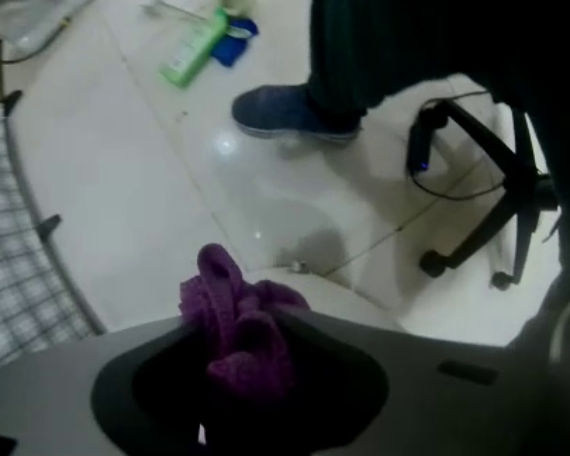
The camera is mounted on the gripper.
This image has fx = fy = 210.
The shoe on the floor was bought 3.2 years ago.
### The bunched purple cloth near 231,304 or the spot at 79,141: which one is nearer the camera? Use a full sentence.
Comparing the bunched purple cloth near 231,304 and the spot at 79,141, the smaller distance from the camera belongs to the bunched purple cloth near 231,304.

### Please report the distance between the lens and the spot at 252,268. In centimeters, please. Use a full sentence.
The camera is separated from the spot at 252,268 by 55.1 cm.

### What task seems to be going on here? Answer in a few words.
Picking up or moving a cloth

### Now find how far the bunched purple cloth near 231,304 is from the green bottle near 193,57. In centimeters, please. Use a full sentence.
The straight-line distance between the green bottle near 193,57 and the bunched purple cloth near 231,304 is 62.1 cm.

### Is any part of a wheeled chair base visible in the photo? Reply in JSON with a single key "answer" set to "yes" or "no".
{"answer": "yes"}

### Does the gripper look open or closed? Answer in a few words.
Closed around something

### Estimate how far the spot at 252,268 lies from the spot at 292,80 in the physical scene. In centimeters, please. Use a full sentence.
A straight line from the spot at 292,80 to the spot at 252,268 would be 50.3 cm long.

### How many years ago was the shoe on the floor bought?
The shoe was bought 3.2 years ago.

